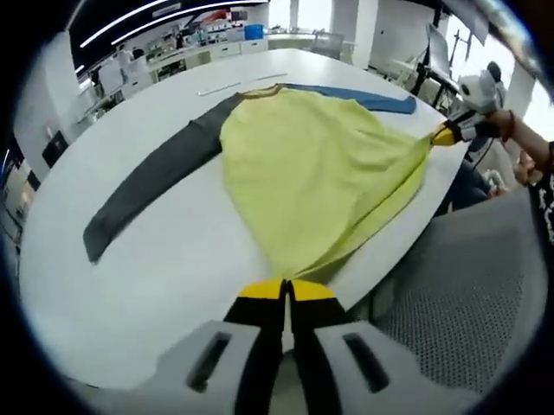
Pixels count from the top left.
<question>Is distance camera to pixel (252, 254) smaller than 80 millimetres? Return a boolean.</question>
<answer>False</answer>
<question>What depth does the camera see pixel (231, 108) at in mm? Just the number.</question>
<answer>350</answer>
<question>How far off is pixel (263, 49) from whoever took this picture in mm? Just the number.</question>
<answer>1856</answer>
